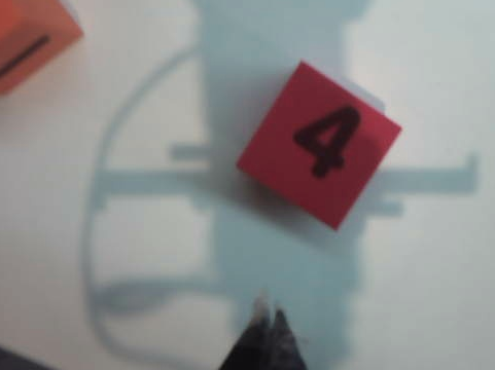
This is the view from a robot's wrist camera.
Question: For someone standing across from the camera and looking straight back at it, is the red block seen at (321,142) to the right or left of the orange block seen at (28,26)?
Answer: left

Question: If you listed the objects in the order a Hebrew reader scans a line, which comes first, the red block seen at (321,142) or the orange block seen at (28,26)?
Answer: the red block

